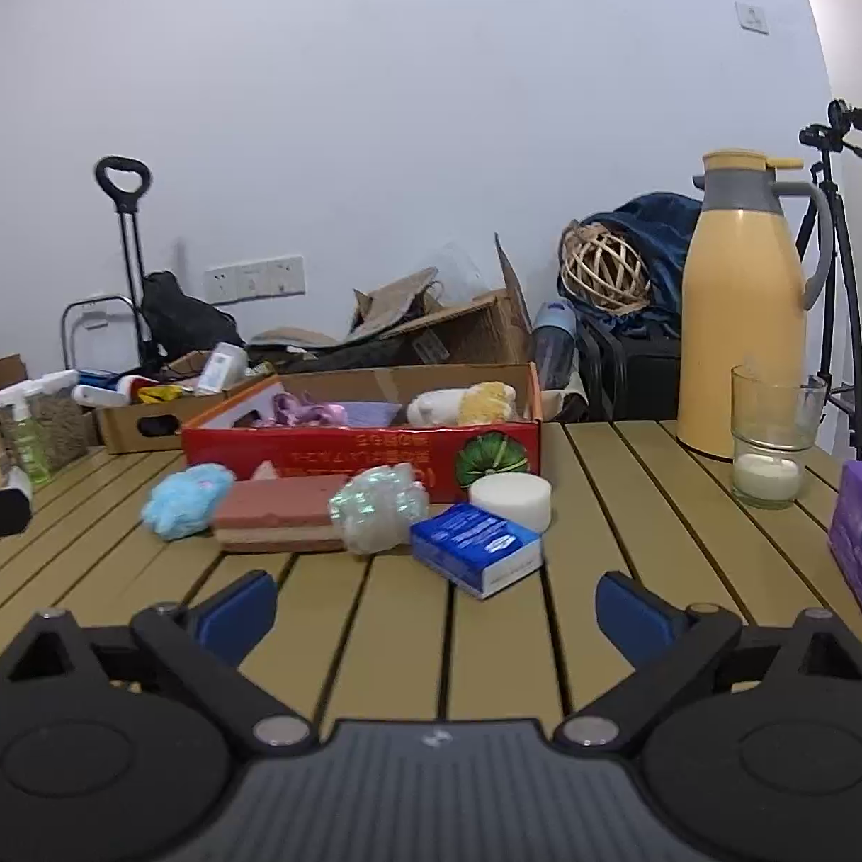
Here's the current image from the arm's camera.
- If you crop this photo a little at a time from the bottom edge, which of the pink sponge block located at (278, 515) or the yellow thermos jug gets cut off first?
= the pink sponge block
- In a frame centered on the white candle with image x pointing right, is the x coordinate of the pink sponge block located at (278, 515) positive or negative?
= negative
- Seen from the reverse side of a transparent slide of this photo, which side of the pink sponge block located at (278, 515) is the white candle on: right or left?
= left
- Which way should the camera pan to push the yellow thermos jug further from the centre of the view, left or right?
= left
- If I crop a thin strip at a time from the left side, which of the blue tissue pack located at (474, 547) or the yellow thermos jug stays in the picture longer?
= the yellow thermos jug
